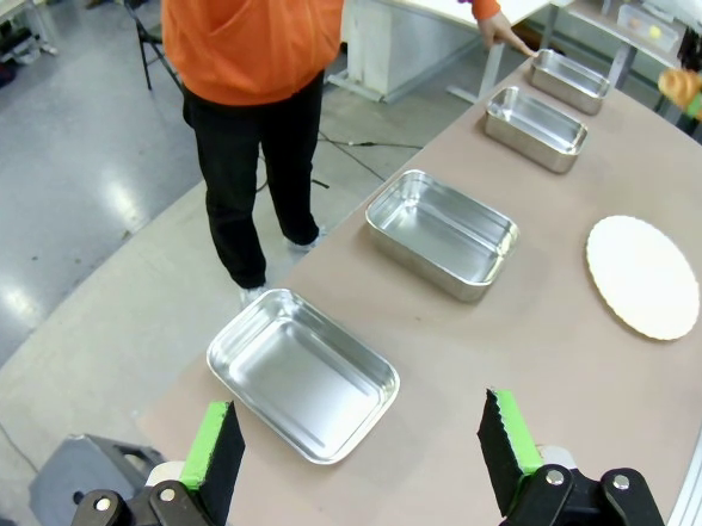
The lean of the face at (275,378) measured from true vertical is 90°.
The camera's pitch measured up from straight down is 35°.
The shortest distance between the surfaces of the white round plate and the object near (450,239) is 13.0 centimeters.
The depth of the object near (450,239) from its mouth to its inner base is 4.8 centimeters.
